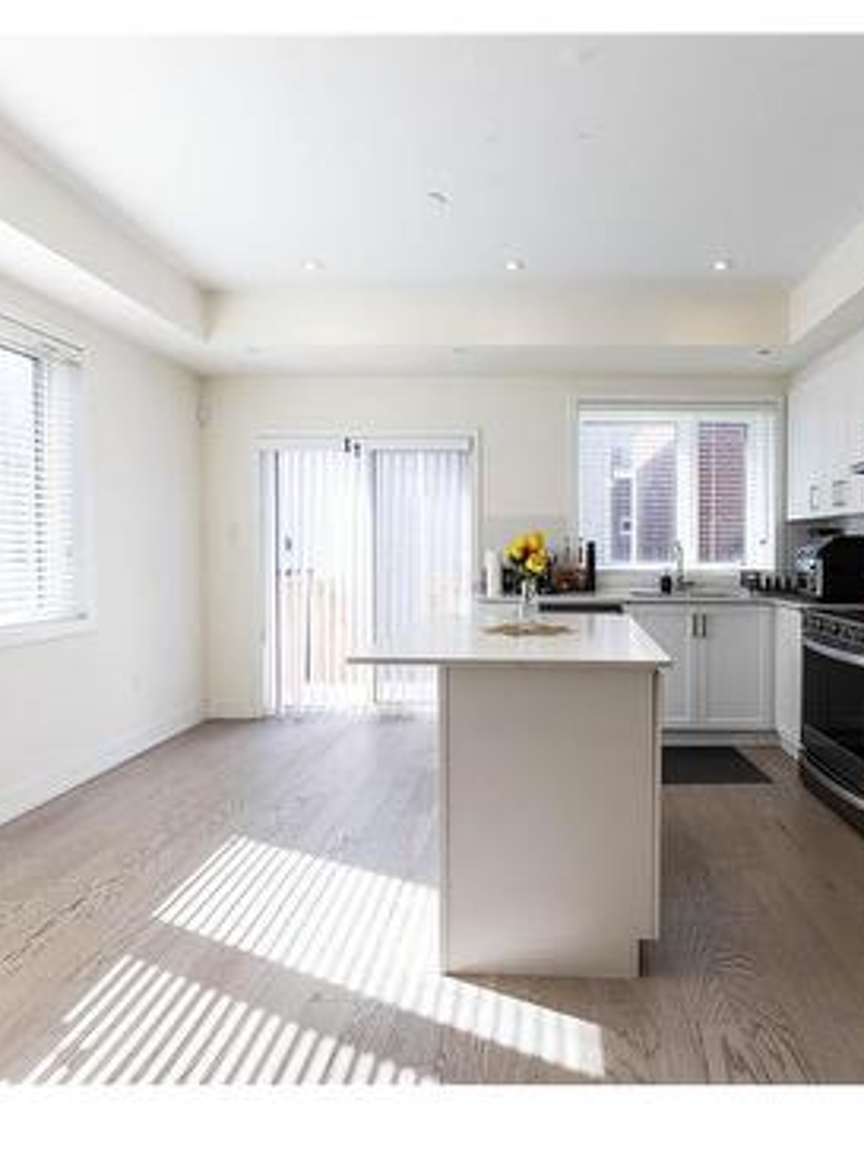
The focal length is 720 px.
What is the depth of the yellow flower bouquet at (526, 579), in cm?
281.8
